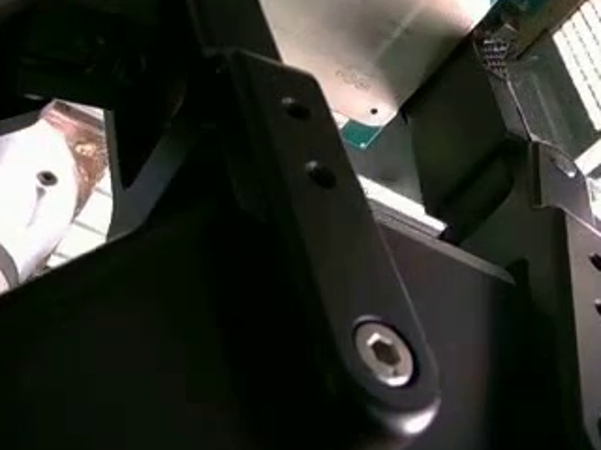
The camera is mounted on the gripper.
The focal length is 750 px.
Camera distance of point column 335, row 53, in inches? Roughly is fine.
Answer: approximately 6 in
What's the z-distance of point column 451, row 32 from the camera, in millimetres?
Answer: approximately 153 mm
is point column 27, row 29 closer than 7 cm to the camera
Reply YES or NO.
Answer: NO
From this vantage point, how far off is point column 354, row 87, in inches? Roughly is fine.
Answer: approximately 6 in
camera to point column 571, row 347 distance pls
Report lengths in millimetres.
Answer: approximately 86 mm
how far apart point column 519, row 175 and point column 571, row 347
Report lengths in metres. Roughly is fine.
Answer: approximately 0.04 m
